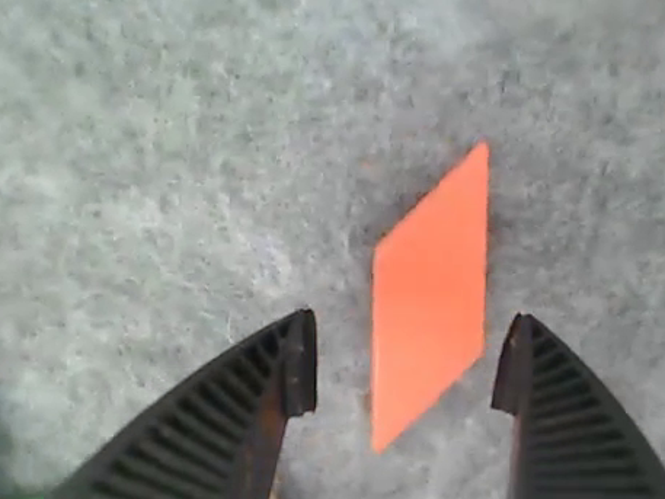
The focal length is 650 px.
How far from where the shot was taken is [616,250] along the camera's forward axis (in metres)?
0.158

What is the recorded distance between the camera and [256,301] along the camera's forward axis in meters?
0.158

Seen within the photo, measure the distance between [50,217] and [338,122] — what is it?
0.228ft

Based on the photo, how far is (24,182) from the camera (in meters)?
0.152

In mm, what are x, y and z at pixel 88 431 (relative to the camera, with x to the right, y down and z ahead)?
(-59, 44, 164)

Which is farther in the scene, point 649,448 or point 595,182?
point 595,182

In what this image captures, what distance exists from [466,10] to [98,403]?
0.127 metres

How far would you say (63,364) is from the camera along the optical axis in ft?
0.525

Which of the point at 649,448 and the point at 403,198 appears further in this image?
the point at 403,198

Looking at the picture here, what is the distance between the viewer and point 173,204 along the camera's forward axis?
0.154 meters

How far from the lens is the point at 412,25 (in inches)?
5.81

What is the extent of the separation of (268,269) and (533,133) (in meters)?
0.070

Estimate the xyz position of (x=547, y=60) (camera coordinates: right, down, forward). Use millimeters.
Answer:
(50, -44, 149)

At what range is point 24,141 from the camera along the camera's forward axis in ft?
0.494

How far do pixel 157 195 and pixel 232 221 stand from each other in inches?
0.70

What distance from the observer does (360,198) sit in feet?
0.506

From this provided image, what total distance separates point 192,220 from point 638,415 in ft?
0.398

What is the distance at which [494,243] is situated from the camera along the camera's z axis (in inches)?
6.17

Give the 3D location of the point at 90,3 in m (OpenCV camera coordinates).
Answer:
(-0.053, -0.054, 0.145)

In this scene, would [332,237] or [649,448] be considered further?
[332,237]

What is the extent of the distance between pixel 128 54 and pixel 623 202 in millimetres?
120
